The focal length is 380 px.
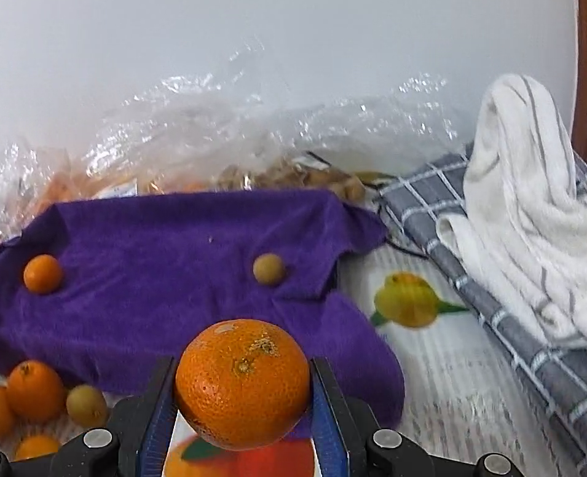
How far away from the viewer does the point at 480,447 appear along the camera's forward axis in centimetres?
17.4

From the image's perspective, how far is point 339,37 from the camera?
1.341 feet

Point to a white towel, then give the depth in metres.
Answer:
(554, 233), 0.215 metres

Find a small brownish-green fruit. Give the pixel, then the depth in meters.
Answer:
[268, 269], 0.290 meters

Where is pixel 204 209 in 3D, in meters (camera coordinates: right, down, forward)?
(-0.089, -0.030, 0.373)

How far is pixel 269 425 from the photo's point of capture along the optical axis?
0.312 feet

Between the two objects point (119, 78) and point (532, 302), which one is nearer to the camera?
point (532, 302)

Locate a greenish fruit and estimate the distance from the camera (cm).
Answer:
(87, 403), 18.5 cm

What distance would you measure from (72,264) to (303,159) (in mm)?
270

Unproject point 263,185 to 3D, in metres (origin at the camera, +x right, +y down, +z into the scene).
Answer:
(-0.031, -0.055, 0.392)

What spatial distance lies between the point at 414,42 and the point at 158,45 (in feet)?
1.031

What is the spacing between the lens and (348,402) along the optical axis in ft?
0.297

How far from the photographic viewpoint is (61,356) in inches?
8.17

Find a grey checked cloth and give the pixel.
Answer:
(573, 374)

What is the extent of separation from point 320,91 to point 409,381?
1.155ft

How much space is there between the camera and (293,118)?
0.359 metres

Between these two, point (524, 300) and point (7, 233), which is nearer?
point (524, 300)

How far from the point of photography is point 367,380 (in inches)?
7.60

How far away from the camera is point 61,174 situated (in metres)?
0.415

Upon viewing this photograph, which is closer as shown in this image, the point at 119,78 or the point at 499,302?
the point at 499,302

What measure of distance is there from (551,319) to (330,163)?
0.279 m
